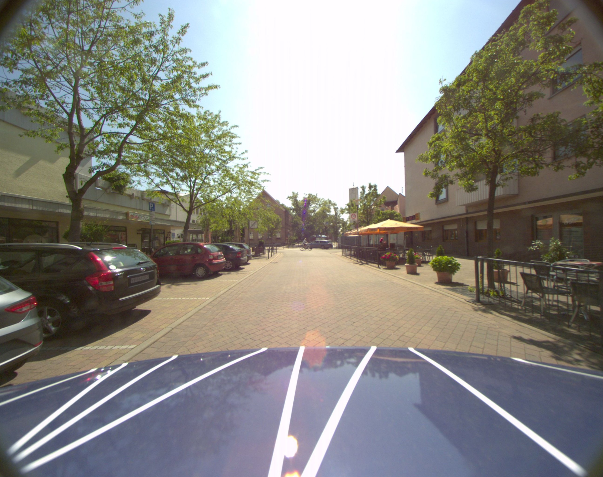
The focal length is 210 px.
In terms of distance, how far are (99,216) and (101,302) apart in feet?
36.3

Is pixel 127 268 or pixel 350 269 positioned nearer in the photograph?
pixel 127 268

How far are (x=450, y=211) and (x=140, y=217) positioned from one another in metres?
22.3

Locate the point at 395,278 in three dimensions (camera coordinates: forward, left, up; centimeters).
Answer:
(834, -366, -148)

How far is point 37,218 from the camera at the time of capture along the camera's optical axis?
10.3m

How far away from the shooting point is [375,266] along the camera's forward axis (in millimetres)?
12039

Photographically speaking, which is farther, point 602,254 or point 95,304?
point 602,254

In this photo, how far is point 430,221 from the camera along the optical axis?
60.2 ft

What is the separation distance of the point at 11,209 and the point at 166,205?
11834 mm

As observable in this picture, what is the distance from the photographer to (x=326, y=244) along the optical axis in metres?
32.8

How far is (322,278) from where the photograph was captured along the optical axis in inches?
342

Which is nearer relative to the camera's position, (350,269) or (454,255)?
(350,269)

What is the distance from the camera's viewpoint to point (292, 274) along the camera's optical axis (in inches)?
405

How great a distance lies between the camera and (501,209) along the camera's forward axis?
1087cm

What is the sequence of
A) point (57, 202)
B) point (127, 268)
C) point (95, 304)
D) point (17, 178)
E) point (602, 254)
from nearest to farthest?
point (95, 304), point (127, 268), point (602, 254), point (17, 178), point (57, 202)

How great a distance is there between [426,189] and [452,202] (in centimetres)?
441

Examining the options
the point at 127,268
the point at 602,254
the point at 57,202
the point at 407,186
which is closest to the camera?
the point at 127,268

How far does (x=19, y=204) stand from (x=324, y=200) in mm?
56580

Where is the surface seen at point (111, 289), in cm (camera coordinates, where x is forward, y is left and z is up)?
(354, 319, -81)

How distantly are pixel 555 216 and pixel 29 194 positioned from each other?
2379 cm

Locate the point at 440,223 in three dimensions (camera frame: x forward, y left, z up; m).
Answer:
(17.73, -11.58, 1.48)

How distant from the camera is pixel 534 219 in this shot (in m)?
9.98

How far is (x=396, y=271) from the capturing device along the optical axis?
1003 centimetres
